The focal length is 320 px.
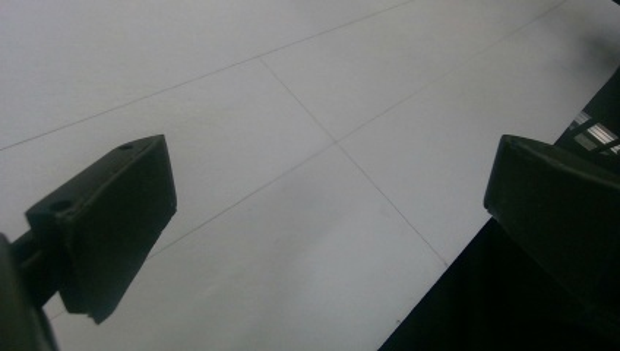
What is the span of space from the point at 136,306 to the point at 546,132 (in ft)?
1.135

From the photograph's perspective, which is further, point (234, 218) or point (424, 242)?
point (424, 242)

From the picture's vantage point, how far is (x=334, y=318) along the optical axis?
0.547 feet

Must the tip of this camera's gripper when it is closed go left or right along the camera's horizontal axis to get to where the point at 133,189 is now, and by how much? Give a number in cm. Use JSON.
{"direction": "left", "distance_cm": 4.3}

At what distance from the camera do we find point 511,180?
0.254ft

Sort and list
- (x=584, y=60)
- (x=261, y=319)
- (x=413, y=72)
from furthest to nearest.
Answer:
(x=584, y=60) → (x=413, y=72) → (x=261, y=319)

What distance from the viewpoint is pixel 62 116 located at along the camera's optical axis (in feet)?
0.600

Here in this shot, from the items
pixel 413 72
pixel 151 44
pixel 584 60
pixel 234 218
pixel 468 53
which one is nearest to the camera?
pixel 234 218

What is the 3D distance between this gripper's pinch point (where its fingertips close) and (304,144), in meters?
0.110

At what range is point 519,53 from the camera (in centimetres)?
34.6

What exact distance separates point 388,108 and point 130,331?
0.219m

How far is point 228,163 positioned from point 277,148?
33 mm

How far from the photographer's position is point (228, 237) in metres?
0.173

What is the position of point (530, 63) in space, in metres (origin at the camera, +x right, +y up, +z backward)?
(0.238, 0.121, -0.340)

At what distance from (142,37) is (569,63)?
0.442 metres

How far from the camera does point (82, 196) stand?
0.057 m

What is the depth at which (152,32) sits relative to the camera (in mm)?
230

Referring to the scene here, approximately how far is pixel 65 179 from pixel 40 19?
0.127m

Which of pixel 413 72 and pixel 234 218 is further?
pixel 413 72

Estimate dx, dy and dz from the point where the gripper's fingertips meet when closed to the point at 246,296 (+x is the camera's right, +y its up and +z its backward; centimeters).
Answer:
(-3.7, -6.6, -5.3)

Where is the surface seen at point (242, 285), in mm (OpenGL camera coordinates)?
(-35, -57, -163)

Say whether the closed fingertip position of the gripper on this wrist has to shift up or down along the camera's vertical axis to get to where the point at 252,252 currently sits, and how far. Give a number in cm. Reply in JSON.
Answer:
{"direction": "down", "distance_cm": 4.6}

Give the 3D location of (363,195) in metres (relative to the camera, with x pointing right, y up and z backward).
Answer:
(0.035, -0.013, -0.208)

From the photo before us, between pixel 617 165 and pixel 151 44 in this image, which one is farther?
pixel 617 165

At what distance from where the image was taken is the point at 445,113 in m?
0.267

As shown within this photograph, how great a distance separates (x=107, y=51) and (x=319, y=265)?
19.8cm

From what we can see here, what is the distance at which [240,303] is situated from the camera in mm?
159
